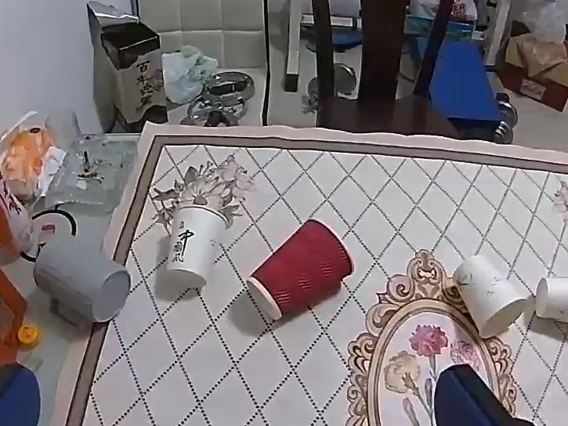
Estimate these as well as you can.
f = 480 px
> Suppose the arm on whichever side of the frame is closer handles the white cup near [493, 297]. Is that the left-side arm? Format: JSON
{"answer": "no"}
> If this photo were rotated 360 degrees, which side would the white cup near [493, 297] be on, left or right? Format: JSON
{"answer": "right"}
